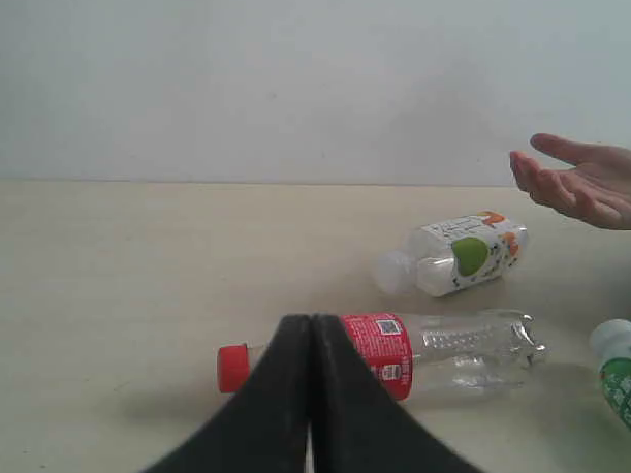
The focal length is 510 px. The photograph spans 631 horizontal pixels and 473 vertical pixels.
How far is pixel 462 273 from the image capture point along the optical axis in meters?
0.494

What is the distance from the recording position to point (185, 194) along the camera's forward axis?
2.115 feet

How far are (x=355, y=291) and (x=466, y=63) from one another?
15.04 inches

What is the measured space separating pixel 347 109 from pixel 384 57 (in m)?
0.083

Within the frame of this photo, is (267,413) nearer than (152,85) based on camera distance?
Yes

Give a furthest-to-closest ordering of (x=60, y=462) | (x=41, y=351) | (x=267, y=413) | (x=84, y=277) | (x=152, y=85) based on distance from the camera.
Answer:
(x=152, y=85), (x=84, y=277), (x=41, y=351), (x=60, y=462), (x=267, y=413)

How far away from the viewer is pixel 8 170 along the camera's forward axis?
64.4 cm

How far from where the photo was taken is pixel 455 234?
0.494 meters

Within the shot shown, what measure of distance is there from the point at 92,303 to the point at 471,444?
322 millimetres

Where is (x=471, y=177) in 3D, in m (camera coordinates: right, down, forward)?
(0.243, -0.093, 0.794)

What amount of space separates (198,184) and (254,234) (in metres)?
0.150

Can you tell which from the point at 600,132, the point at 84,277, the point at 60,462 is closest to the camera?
the point at 60,462

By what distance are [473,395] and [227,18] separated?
0.483 meters

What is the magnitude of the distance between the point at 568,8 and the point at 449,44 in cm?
16.5

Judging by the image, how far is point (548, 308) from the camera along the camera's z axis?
51.5 cm

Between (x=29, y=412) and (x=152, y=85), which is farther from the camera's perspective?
(x=152, y=85)

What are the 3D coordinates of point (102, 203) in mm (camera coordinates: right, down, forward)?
(-251, -39, 599)

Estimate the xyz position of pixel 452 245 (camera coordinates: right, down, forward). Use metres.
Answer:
(0.130, 0.008, 0.483)

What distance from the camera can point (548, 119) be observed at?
76.2cm

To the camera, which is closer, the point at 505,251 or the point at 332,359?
the point at 332,359

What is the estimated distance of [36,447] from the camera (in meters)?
0.319

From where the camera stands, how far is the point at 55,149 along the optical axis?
64.2 centimetres

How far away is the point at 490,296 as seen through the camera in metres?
0.519
